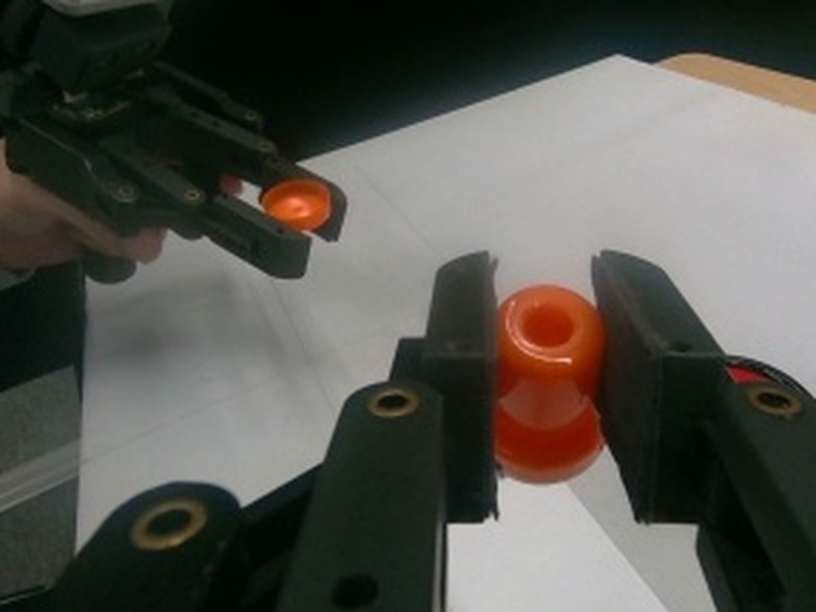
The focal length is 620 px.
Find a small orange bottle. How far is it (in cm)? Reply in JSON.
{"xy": [547, 320], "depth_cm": 8.7}
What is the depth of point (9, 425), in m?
1.271
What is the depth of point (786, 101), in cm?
50.7
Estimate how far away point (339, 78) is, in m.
0.756
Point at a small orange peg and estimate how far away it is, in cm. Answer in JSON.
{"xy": [297, 203], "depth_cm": 24.7}
